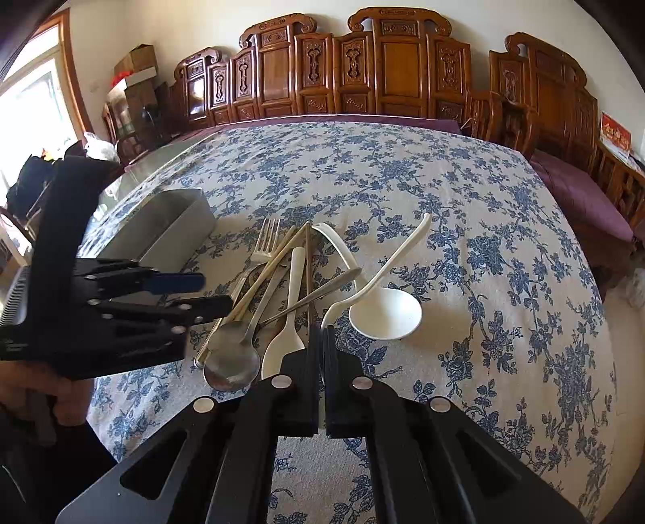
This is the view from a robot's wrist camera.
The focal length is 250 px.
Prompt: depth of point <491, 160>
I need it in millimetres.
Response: The depth is 395 mm.

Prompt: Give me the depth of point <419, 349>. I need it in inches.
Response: Point <419, 349> sits about 7.0 in away.

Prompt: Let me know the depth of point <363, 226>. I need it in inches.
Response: Point <363, 226> sits about 11.1 in away.

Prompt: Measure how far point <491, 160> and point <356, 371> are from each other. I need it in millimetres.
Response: approx 538 mm

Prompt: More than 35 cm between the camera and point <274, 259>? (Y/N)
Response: N

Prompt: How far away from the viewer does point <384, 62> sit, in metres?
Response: Its depth is about 0.869 m.

